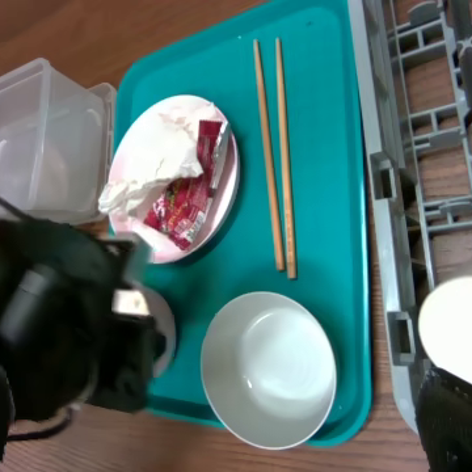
To be in line with the thin wooden chopstick located at [258, 63], the fingertips should slide 4 cm right.
To line the gripper up with the red sauce packet, it needs to move 4 cm left.
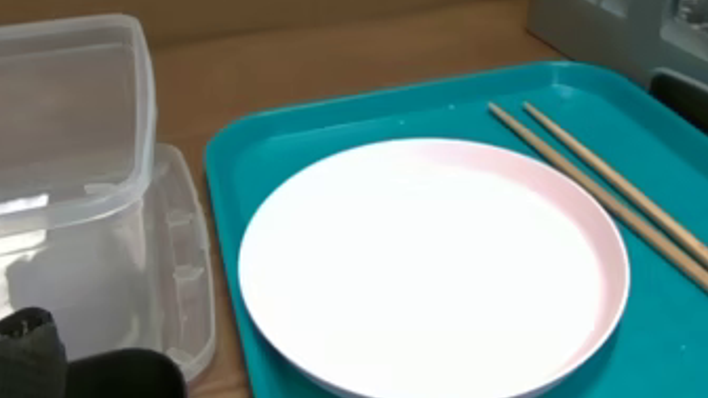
To be in line with the thin wooden chopstick located at [671, 226], the fingertips should slide 15 cm right.
To line the gripper up with the plate located at [437, 268], it needs to move 2 cm right.
